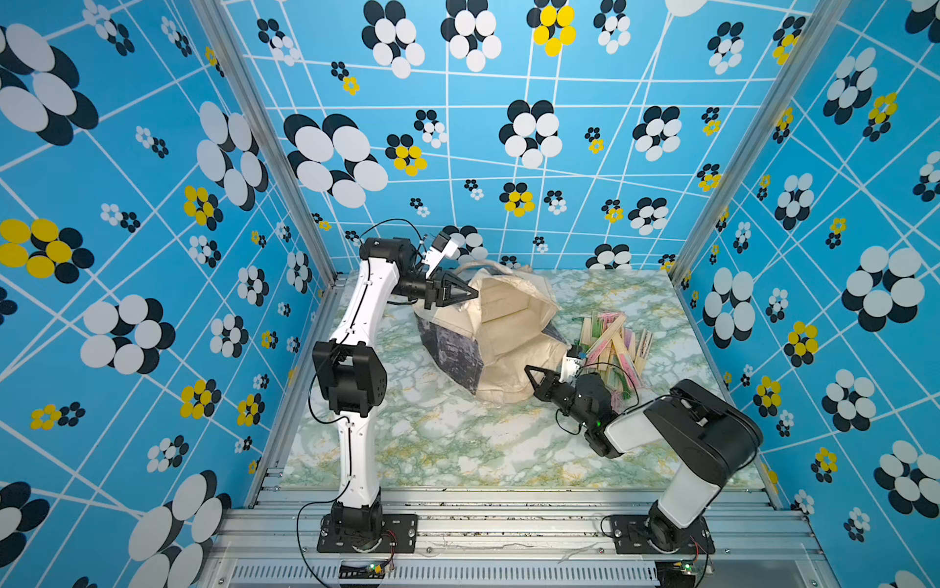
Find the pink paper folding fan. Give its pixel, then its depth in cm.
(612, 323), 105.1 cm
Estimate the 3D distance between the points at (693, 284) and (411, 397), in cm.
97.7
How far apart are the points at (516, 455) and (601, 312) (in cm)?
50.2
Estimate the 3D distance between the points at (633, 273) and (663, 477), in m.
0.668
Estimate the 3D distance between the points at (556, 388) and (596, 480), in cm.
23.4
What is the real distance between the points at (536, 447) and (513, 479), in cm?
9.6
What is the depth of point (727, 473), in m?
0.464
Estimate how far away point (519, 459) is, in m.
0.855
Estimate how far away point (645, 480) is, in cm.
82.1
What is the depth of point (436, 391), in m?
0.964
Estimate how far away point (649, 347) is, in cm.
103.6
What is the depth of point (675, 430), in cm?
49.9
